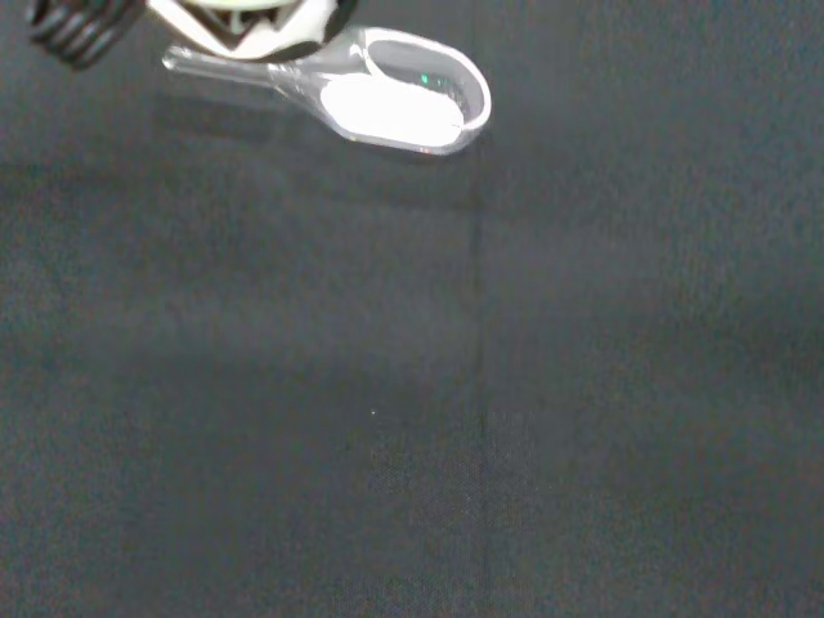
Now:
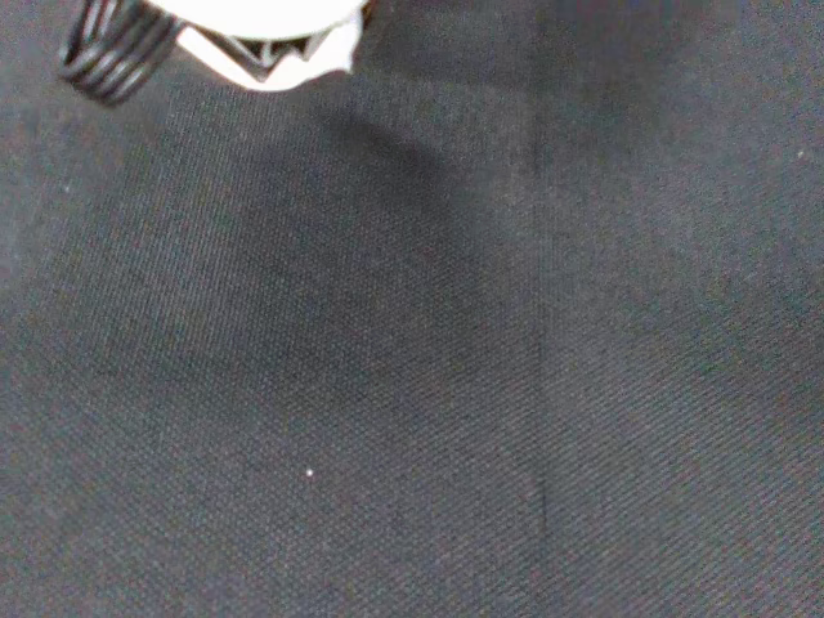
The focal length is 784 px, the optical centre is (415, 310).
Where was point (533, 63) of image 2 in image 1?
[473, 195]
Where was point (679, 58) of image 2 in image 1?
[553, 189]
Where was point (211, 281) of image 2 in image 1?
[314, 322]
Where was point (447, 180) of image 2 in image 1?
[430, 264]
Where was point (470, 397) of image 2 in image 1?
[446, 378]
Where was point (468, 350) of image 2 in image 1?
[444, 354]
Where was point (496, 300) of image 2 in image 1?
[457, 328]
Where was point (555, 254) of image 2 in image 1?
[487, 303]
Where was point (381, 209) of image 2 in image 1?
[397, 281]
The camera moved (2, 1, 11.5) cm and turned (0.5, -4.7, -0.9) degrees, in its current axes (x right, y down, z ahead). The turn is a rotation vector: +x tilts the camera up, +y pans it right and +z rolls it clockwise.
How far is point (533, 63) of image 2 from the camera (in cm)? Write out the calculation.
Match in image 1: (473, 195)
Lens distortion: small
With the camera's turn undone = (473, 195) rotated by (-0.5, 4.7, 0.9) degrees = (540, 202)
Parallax in y = 202 - 63 = 139 px
Pixels from centre = 202 - 310 = -108 px
Depth = (focal length · move down - pixels from centre · move ahead) / parallax = (784 · 1 - (-108) · 11.5) / 139 = (784 - (-1242)) / 139 = 2026 / 139 = 14.6 cm
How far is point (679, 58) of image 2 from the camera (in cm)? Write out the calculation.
Match in image 1: (553, 189)
Lens distortion: small
With the camera's turn undone = (553, 189) rotated by (-0.5, 4.7, 0.9) degrees = (622, 197)
Parallax in y = 197 - 58 = 139 px
Pixels from centre = 197 - 310 = -113 px
Depth = (focal length · move down - pixels from centre · move ahead) / parallax = (784 · 1 - (-113) · 11.5) / 139 = (784 - (-1299.5)) / 139 = 2083.5 / 139 = 15.0 cm
